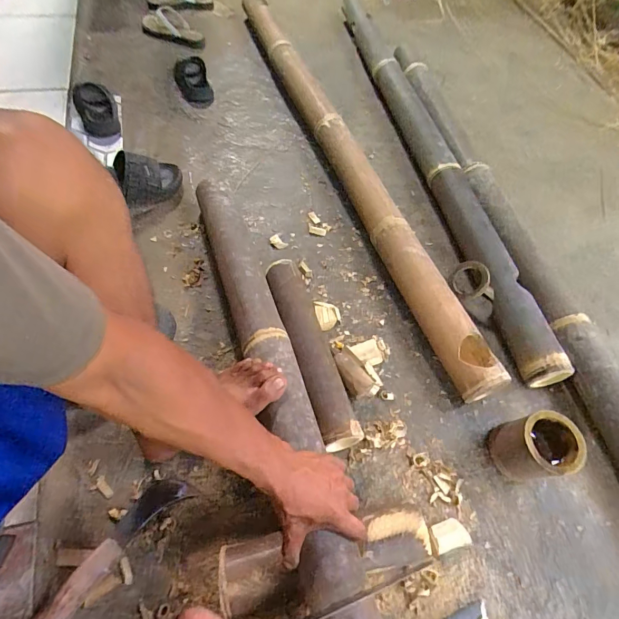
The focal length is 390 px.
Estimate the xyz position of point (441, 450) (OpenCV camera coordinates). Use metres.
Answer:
(0.217, 0.233, 0.645)

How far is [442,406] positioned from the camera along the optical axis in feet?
2.260

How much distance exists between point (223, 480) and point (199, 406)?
0.956 ft

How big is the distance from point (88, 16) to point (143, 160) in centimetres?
73.4

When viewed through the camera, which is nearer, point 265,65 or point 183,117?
point 183,117

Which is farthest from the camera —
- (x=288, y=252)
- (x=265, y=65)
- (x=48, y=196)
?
(x=265, y=65)

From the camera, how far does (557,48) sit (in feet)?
4.739

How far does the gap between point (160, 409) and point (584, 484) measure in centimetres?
67.8

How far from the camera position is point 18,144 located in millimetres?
269

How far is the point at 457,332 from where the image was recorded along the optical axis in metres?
0.696

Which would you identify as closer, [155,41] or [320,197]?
[320,197]

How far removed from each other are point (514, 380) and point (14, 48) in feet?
4.642

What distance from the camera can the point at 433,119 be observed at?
1.090 m

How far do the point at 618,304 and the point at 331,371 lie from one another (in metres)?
0.692

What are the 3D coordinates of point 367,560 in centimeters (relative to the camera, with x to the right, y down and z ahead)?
(7.6, 33.0, 51.3)

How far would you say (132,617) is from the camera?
1.663 ft

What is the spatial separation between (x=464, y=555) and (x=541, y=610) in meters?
0.116

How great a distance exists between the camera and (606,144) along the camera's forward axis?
3.715ft

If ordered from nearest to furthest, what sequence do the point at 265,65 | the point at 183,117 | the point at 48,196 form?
the point at 48,196
the point at 183,117
the point at 265,65

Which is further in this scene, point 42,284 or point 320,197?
point 320,197

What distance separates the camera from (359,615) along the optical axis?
0.440 meters

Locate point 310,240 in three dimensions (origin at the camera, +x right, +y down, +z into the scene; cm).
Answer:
(0.3, -15.5, 87.9)

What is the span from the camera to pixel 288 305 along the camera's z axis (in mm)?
707
